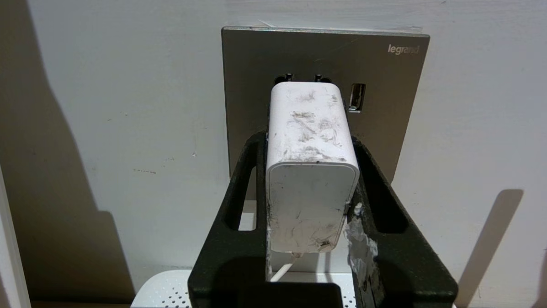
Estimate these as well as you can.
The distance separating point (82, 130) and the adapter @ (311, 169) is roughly 145 mm.
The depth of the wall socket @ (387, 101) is 140 mm.
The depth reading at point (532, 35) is 129 mm.
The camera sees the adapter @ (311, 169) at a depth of 93 mm.
